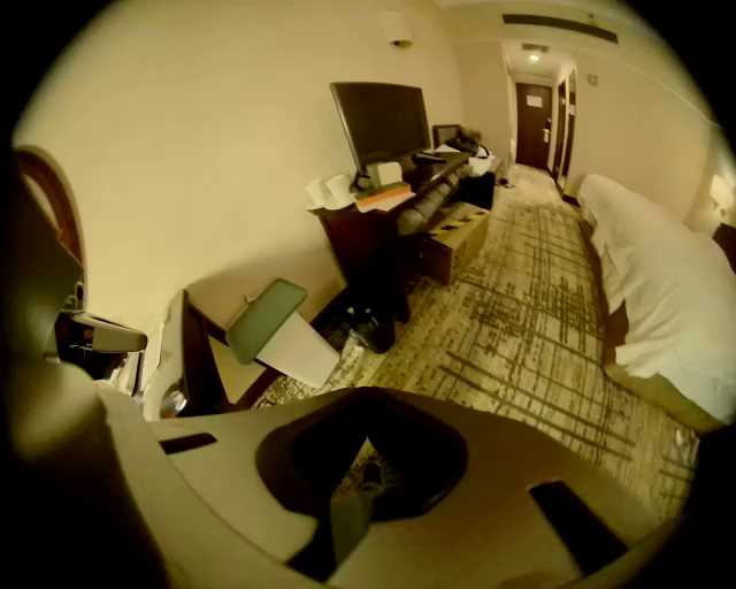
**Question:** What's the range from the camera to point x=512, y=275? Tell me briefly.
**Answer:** Point x=512, y=275 has a depth from the camera of 144.6 centimetres.

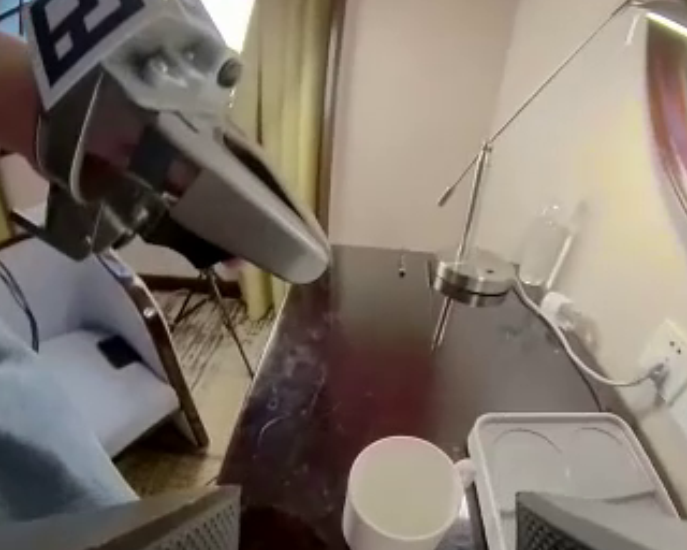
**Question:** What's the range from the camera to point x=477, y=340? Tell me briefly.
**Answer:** Point x=477, y=340 has a depth from the camera of 49.1 centimetres.

